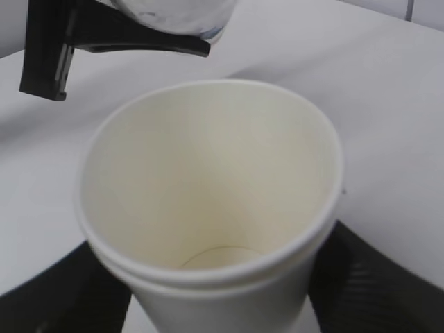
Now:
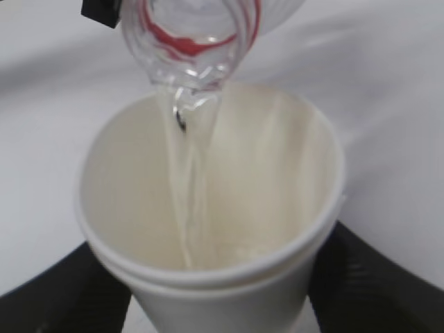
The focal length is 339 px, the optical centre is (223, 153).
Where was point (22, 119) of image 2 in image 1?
[2, 172]
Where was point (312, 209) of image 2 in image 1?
moved
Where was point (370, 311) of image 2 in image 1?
on the gripper
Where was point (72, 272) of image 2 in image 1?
on the gripper
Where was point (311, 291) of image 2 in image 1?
on the gripper
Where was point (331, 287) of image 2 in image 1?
on the gripper
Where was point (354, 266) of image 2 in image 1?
on the gripper
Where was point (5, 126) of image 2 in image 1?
out of view
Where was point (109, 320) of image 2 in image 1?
on the gripper
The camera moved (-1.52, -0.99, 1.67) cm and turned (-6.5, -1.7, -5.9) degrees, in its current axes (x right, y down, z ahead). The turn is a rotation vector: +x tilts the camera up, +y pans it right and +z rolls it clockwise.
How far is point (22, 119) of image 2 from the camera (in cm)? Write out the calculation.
In image 1: (2, 172)
Lens distortion: small
Without the rotation = (2, 172) rotated by (6.5, 1.7, 5.9) degrees = (16, 112)
Shift in y = 112 - 119 = -7 px, too small to triangulate
Depth: about 32.9 cm
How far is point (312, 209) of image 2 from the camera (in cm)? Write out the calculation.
In image 1: it moved, so can't triangulate
Depth: about 10.8 cm
